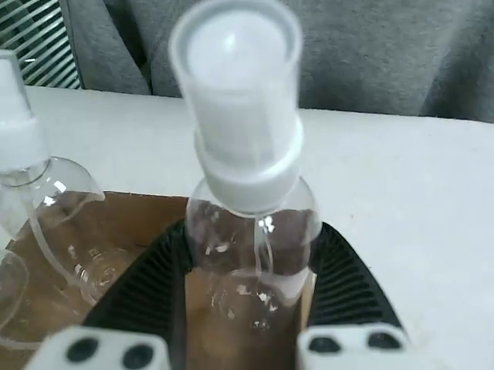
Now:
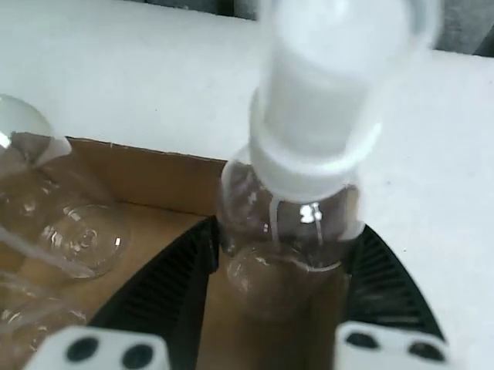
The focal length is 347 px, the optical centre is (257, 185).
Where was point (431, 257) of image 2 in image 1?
[399, 291]
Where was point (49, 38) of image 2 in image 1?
[91, 143]
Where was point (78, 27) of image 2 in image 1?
[113, 133]
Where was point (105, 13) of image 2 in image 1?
[134, 123]
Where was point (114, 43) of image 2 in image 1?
[141, 144]
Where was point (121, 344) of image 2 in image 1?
on the gripper
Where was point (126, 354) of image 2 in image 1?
on the gripper
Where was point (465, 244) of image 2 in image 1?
[426, 280]
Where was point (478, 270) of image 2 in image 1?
[439, 299]
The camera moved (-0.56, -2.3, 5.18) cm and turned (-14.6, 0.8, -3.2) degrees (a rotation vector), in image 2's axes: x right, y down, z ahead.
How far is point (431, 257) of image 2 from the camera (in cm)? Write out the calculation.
Match in image 1: (399, 291)
Lens distortion: small
With the camera's turn undone = (399, 291) rotated by (14.6, -0.8, 3.2) degrees = (384, 206)
Parallax in y = 206 - 257 = -51 px
Pixels from centre = 206 - 185 = 21 px
Depth = (focal length * move down - pixels from centre * move ahead) / parallax = (347 * (-2.3) - 21 * 5.18) / (-51) = (-798.1 - 108.78) / (-51) = -906.88 / (-51) = 17.8 cm
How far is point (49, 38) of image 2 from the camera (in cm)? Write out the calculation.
Match in image 1: (91, 143)
Lens distortion: small
With the camera's turn undone = (91, 143) rotated by (14.6, -0.8, 3.2) degrees = (78, 37)
Parallax in x = 78 - 49 = 29 px
Pixels from centre = 78 - 257 = -179 px
Depth = (focal length * move right - pixels from centre * move ahead) / parallax = (347 * (-0.56) - (-179) * 5.18) / 29 = (-194.32 - (-927.22)) / 29 = 732.9 / 29 = 25.3 cm
